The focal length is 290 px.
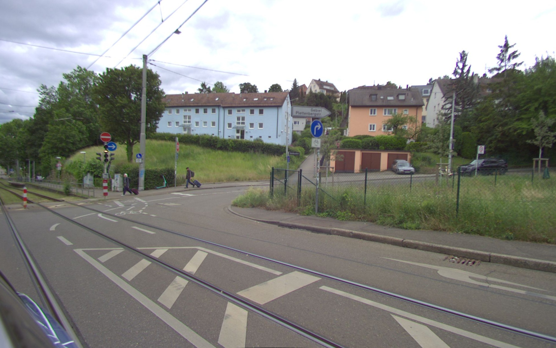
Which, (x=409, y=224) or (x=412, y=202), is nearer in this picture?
(x=409, y=224)

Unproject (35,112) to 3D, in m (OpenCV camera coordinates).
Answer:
(-48.54, -11.91, 58.95)

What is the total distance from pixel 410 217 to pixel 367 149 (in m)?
30.0

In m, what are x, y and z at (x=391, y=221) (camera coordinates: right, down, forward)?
(3.34, 1.36, 8.22)

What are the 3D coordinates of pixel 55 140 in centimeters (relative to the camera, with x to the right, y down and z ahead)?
(-4020, -578, 5314)

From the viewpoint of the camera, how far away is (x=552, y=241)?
577 cm

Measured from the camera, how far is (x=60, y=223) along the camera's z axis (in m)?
9.75

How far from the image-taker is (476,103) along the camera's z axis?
4479 centimetres

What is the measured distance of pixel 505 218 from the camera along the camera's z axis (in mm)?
6601

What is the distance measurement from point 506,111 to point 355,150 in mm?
16784

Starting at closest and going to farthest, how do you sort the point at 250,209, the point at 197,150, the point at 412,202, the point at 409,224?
the point at 409,224 → the point at 412,202 → the point at 250,209 → the point at 197,150

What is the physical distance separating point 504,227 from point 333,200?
4.65 m

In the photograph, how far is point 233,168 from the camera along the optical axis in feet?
110

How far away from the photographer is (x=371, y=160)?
36521 millimetres

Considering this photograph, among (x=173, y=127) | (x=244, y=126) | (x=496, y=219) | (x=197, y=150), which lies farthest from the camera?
(x=173, y=127)

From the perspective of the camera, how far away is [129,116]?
37.5 m

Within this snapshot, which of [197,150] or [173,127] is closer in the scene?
[197,150]

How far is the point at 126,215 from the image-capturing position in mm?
11294

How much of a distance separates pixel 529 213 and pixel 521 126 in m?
31.0

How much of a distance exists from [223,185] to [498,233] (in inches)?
835

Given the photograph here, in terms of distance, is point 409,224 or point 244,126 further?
point 244,126

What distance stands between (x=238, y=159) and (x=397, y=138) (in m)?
23.4

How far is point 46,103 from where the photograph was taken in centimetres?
5773
